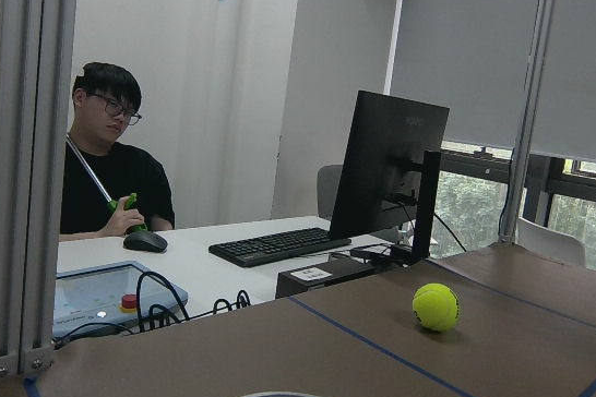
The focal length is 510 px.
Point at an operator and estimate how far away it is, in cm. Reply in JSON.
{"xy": [109, 161], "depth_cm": 155.1}
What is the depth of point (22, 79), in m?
0.47
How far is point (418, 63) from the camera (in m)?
2.90
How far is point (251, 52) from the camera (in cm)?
260.6
